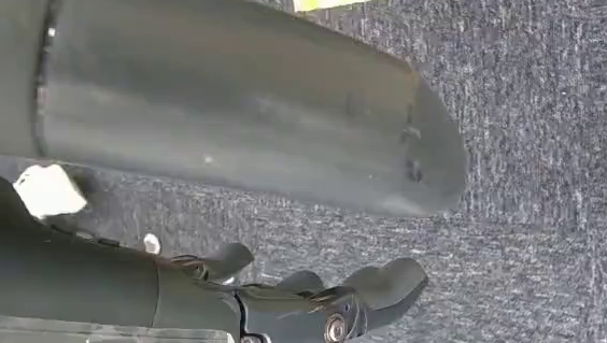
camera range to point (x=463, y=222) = 0.606 metres
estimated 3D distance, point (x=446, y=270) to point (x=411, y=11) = 0.348 metres
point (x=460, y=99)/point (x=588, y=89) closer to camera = point (x=588, y=89)
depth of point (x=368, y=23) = 0.644 metres
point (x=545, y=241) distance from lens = 0.555 metres
